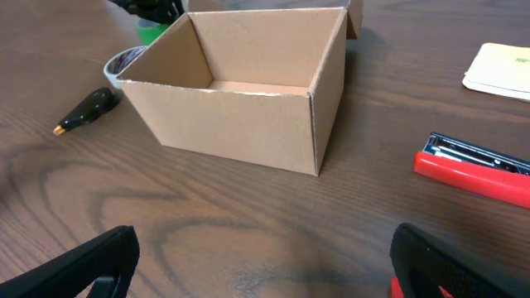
As viewed by the camera, the box at column 201, row 103 sits, relative to the gripper fingers, on the left.
For it to be horizontally centred in the picture, the red stapler would have to travel to the left.
Toward the box at column 201, row 103, the red stapler must move in the image in this vertical direction: up.
